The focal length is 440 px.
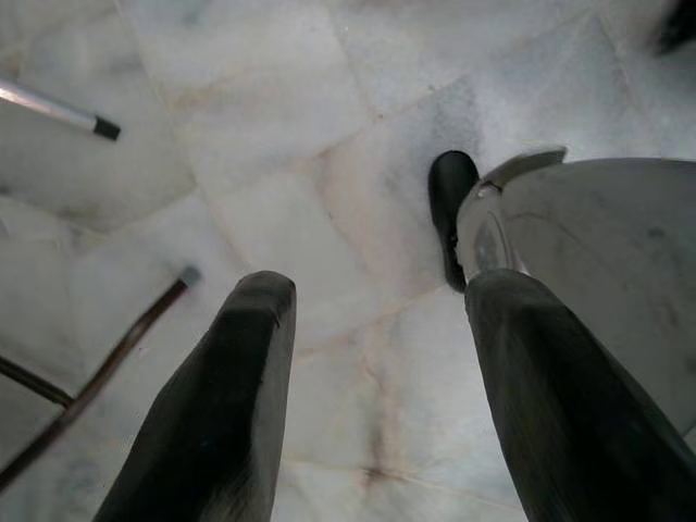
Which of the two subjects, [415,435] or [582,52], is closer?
[582,52]

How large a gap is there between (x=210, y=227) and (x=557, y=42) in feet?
1.74

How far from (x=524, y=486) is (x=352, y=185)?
0.56m

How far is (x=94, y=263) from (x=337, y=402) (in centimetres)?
42.6

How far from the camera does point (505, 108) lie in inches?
22.94

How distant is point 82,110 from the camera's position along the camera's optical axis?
1.973ft

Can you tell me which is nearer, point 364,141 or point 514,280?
point 514,280

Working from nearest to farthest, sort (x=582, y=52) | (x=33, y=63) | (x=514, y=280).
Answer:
(x=514, y=280)
(x=582, y=52)
(x=33, y=63)

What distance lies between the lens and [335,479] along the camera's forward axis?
0.68 meters

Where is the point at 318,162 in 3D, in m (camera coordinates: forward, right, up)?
(0.616, -0.048, 0.137)

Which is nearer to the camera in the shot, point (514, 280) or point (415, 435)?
point (514, 280)

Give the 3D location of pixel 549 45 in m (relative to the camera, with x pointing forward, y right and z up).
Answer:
(0.568, 0.254, 0.279)

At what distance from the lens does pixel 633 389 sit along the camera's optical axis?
0.06m

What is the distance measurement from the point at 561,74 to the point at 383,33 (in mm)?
238

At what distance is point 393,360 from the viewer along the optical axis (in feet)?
2.11

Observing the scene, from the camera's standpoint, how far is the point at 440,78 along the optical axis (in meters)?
0.58

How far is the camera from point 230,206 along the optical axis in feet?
2.09

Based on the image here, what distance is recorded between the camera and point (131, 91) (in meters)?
0.63

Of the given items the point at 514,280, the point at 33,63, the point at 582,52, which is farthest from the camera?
the point at 33,63

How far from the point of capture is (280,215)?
0.63m

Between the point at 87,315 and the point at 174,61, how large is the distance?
40.6 centimetres

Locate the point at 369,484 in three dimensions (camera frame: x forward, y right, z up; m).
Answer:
(0.673, 0.025, -0.340)

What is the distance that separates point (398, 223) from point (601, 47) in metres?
0.34
